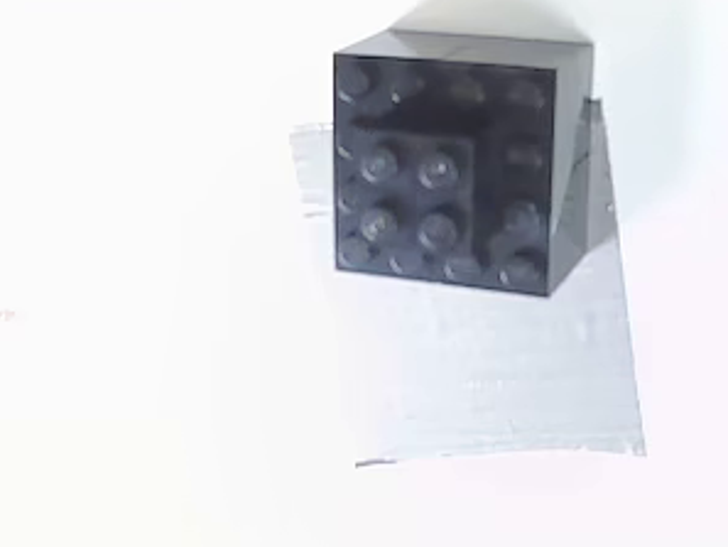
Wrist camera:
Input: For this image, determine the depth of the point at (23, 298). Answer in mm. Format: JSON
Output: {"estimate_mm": 251}
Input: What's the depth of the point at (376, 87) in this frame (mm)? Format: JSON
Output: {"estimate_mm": 184}
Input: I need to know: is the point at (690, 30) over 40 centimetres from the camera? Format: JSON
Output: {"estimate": false}
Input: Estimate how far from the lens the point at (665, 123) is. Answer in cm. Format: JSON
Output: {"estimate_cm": 18.9}
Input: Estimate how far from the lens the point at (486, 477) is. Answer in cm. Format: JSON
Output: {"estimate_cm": 22.2}
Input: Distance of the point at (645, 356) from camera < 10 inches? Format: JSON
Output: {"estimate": true}
